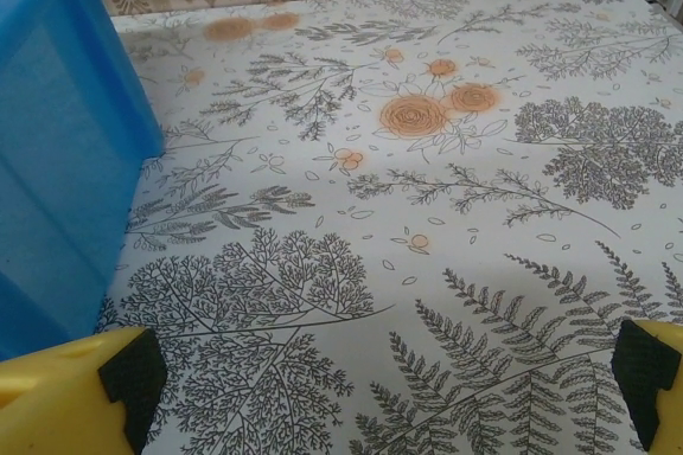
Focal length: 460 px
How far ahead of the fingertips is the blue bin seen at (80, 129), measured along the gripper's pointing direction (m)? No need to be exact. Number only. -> 0.12
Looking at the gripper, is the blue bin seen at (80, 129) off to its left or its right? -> left
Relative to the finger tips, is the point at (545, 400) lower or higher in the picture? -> lower
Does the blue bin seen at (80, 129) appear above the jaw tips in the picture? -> yes
